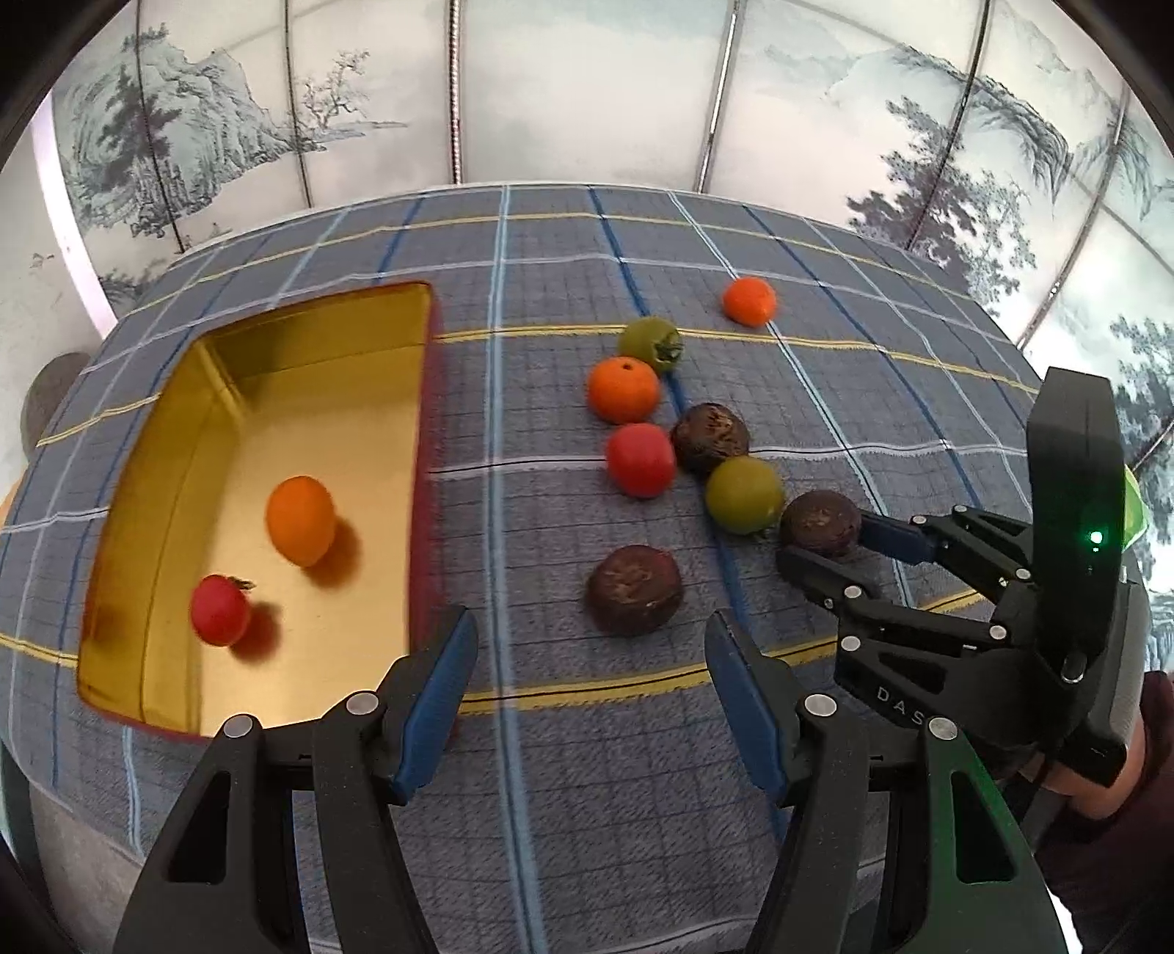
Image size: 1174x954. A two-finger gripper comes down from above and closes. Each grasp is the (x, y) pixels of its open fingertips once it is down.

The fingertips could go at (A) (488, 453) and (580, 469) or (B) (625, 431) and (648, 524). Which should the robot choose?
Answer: B

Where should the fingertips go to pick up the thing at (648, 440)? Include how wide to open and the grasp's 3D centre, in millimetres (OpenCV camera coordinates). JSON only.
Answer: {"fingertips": [[586, 473], [683, 476]], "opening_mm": 46, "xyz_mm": [22, -10, 210]}

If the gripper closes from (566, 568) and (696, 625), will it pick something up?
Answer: Yes

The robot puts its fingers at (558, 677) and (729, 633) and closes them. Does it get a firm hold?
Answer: No

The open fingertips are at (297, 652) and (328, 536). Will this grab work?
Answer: No

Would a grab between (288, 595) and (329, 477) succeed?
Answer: Yes

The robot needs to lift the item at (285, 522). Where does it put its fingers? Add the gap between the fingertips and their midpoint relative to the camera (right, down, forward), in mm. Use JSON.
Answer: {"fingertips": [[278, 595], [342, 475]], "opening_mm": 66, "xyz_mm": [-127, 16, 178]}

